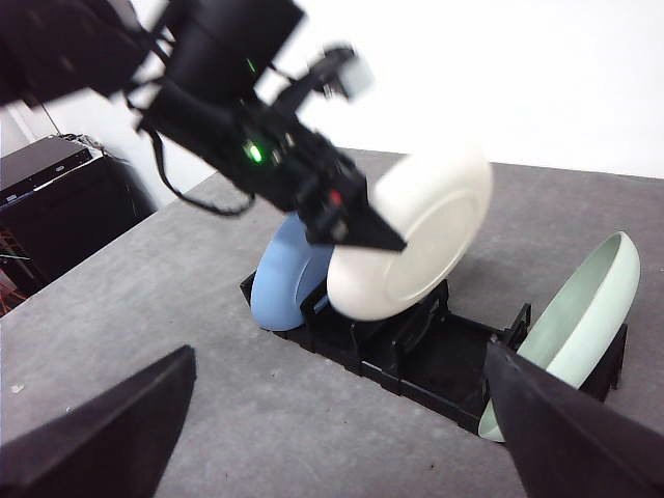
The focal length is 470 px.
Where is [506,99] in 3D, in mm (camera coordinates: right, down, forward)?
(263, -236, 748)

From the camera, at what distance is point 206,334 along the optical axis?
65.3 centimetres

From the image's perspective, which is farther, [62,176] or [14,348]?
[62,176]

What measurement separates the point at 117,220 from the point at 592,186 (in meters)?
1.763

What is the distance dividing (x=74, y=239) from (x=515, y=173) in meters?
1.679

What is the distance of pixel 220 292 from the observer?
2.376 feet

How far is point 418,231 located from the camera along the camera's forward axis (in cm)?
36.8

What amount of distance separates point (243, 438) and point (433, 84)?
2.072 feet

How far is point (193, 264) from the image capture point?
80.5 cm

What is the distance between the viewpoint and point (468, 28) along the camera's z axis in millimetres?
719

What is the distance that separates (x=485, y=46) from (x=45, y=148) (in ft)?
6.023

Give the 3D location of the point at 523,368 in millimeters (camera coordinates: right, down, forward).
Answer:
(42, 28, 108)

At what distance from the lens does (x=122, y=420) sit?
0.287ft

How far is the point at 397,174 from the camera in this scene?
0.347 metres

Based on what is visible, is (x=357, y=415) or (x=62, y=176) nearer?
(x=357, y=415)

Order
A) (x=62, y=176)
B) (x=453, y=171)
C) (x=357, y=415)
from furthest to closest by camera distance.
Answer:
(x=62, y=176)
(x=357, y=415)
(x=453, y=171)

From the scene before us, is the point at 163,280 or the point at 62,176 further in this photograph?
the point at 62,176

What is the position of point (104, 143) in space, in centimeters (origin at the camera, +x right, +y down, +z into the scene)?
(-91.2, -40.0, 181.8)

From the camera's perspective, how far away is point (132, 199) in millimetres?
1928

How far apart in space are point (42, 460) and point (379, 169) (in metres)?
0.868

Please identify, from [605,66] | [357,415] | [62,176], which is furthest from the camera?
[62,176]

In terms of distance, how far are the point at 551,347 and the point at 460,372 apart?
9.4 centimetres

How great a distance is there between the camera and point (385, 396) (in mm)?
500
